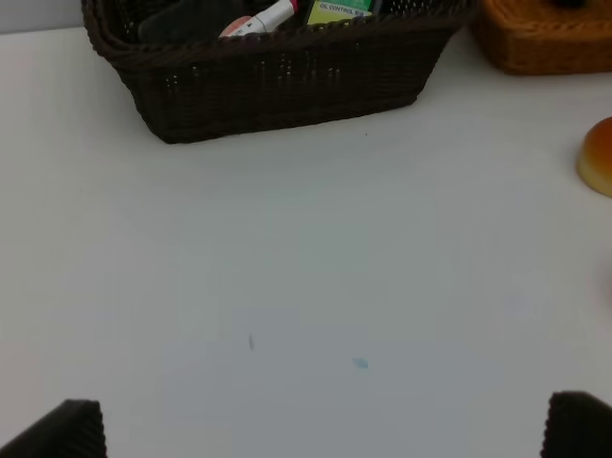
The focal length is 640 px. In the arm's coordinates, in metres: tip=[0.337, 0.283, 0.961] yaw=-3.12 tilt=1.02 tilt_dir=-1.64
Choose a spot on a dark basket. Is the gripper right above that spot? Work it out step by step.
Dark basket: pixel (279, 80)
Where the gripper would land: below the picture
Offset right in the picture ≈ 0.009 m
Offset up in the picture ≈ 0.354 m
Picture right, in the arm's axes = (cos(yaw), sin(yaw)) = (cos(-3.12), sin(-3.12)) = (-1.000, -0.022)
Picture up, in the arm's axes = (-sin(yaw), cos(yaw)) = (0.022, -1.000)
Move = offset right · picture right + offset up · picture up = 0.009 · (-1.000, -0.022) + 0.354 · (0.022, -1.000) = (-0.001, -0.354) m
Target = tip + move = (0.337, 0.283) + (-0.001, -0.354) = (0.336, -0.071) m
Distance to move = √((-0.001)² + (-0.354)²) = 0.354 m
Lined up (within 0.02 m)? 0.354 ≥ 0.02, so no
